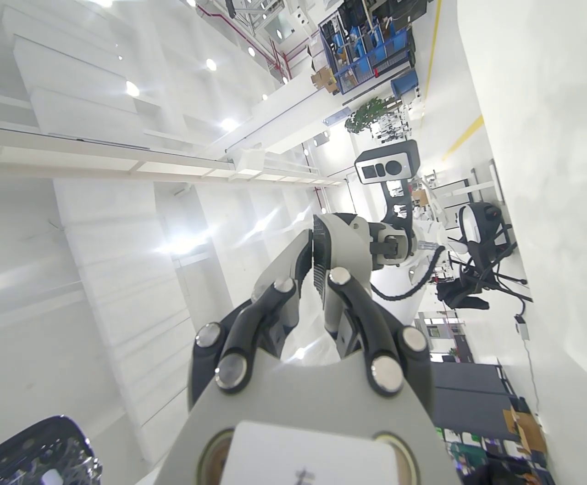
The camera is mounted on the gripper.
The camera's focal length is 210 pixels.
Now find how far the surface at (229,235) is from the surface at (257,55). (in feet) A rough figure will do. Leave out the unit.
17
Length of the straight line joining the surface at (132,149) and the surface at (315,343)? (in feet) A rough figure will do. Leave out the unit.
19
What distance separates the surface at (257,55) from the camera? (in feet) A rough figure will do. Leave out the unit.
20
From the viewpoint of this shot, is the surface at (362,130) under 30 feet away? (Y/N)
Y
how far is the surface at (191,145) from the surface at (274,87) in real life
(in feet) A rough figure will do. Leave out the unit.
11
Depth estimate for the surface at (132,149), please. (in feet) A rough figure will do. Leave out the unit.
12
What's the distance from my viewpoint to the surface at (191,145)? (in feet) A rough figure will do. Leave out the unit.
15
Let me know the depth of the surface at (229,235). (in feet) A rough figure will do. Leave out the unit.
17
